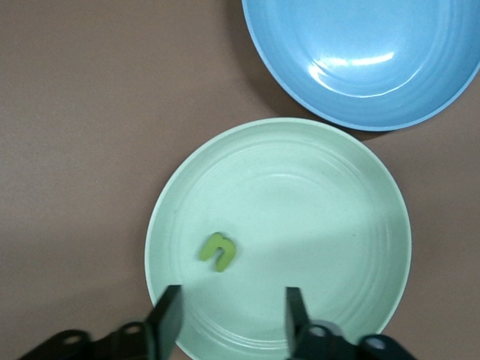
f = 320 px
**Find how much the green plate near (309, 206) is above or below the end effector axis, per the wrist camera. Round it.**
Estimate: 0.04 metres up.

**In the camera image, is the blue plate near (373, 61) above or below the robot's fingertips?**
In the camera image, the blue plate near (373, 61) is above the robot's fingertips.

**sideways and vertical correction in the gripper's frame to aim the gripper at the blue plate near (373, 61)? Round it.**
It's 0.11 metres right and 0.16 metres up.

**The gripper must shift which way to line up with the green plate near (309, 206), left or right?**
Right for the green plate near (309, 206).

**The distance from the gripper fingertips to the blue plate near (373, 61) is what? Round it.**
Estimated at 0.21 metres.

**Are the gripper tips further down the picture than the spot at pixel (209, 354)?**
No.

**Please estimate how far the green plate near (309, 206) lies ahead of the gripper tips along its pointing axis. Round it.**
It's 0.09 metres.

